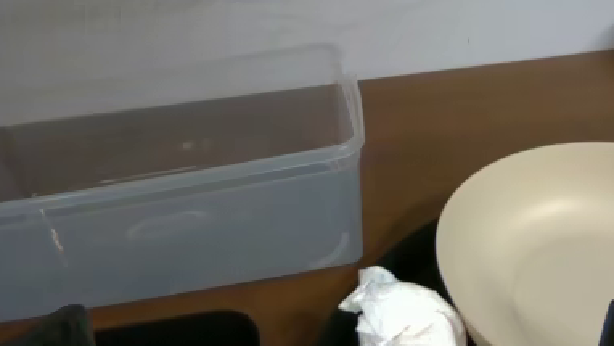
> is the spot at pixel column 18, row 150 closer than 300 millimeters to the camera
no
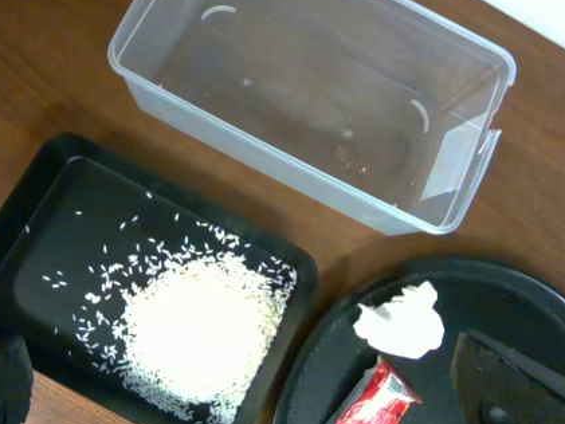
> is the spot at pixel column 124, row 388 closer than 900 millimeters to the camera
yes
